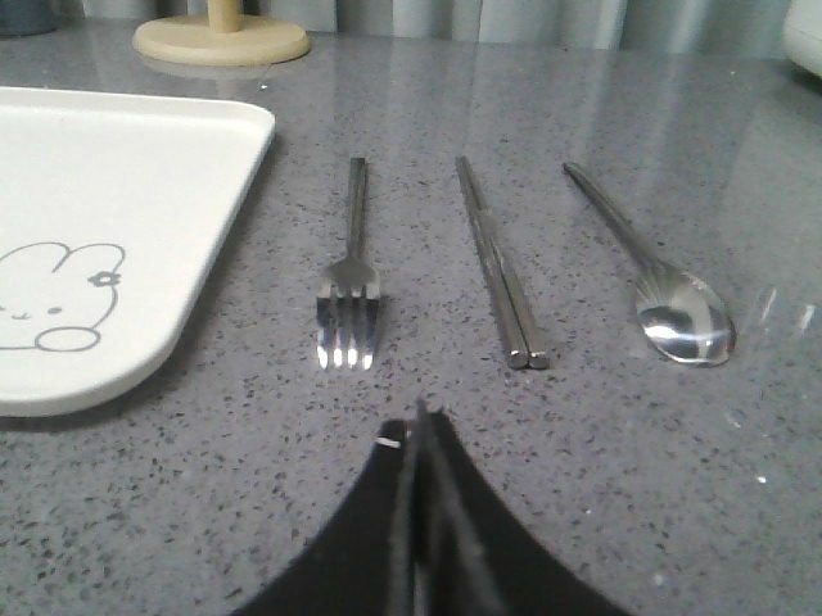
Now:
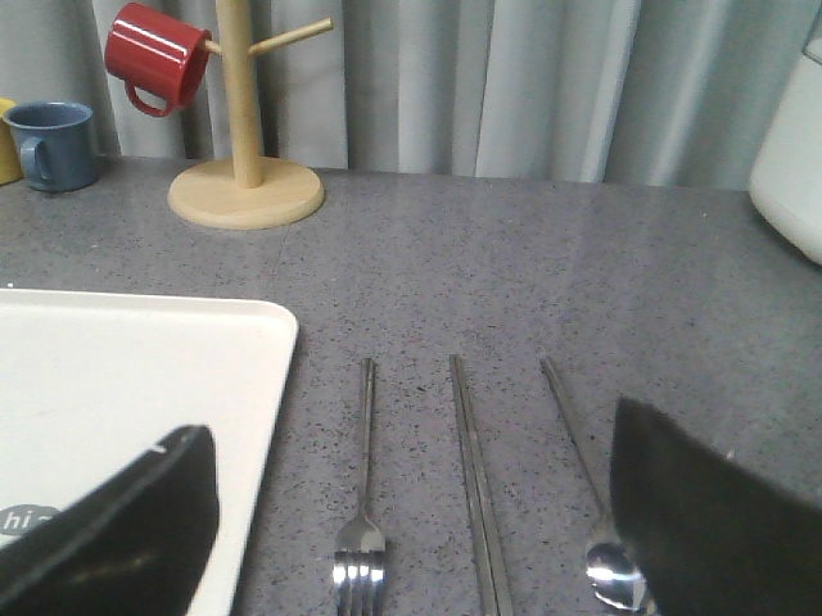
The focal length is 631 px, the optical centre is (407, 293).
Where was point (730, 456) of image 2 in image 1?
[797, 240]
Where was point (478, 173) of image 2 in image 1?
[481, 39]
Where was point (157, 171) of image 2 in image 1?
[123, 26]
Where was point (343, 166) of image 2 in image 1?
[331, 29]
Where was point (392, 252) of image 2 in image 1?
[387, 87]
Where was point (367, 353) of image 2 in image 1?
[359, 155]
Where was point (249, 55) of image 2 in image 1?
out of view
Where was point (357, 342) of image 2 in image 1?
[347, 147]
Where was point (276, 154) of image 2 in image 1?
[257, 16]
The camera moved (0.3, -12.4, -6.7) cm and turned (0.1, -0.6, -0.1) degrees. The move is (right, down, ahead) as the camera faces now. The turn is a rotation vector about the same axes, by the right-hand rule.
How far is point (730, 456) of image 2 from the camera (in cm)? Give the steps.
In image 1: (797, 240)
Lens distortion: small
Corrected for the turn = (797, 240) rotated by (-0.1, 0.6, 0.1) degrees = (806, 241)
Parallax in y = 241 − 456 = -215 px
Pixels from centre = 241 − 293 = -52 px
Depth = (focal length × move down − pixels from centre × move ahead) ÷ parallax = (631 × (-12.4) − (-52) × (-6.7)) ÷ (-215) = (-7824.4 − 348.4) ÷ (-215) = -8172.8 ÷ (-215) = 38.0 cm
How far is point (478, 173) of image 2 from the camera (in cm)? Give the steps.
In image 1: (481, 39)
Lens distortion: small
Corrected for the turn = (481, 39) rotated by (-0.1, 0.6, 0.1) degrees = (488, 40)
Parallax in y = 40 − 173 = -133 px
Pixels from centre = 40 − 293 = -253 px
Depth = (focal length × move down − pixels from centre × move ahead) ÷ parallax = (631 × (-12.4) − (-253) × (-6.7)) ÷ (-133) = (-7824.4 − 1695.1) ÷ (-133) = -9519.5 ÷ (-133) = 71.6 cm
